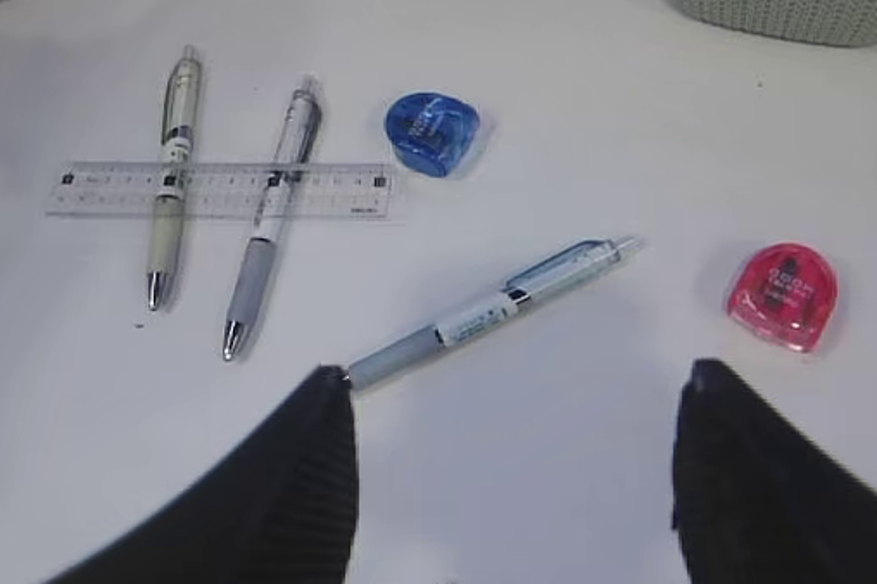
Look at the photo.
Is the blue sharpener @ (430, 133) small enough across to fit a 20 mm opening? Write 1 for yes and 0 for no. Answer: 0
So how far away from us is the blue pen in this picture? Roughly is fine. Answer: I'd estimate 350 mm.
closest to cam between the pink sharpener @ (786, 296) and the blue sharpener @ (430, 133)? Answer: The pink sharpener, it seems.
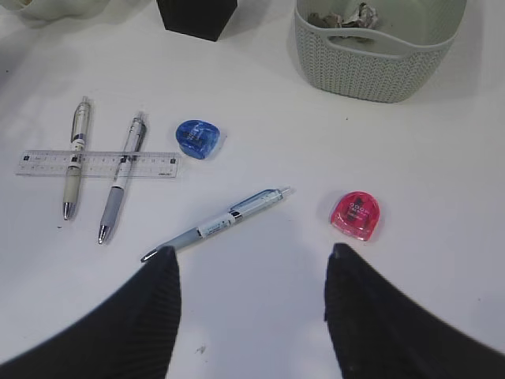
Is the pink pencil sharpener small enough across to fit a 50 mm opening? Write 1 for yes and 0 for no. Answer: 1
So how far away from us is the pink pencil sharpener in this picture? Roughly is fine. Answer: I'd estimate 338 mm.
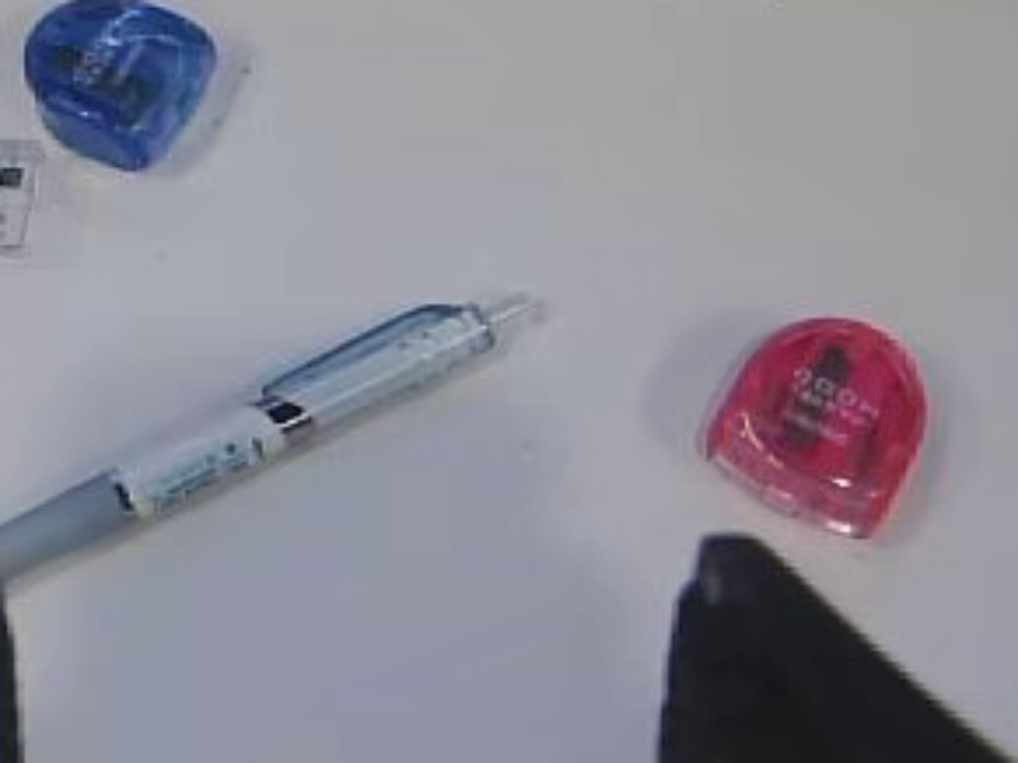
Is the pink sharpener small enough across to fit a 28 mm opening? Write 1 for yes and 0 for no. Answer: 0
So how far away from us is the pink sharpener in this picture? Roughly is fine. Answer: I'd estimate 338 mm.
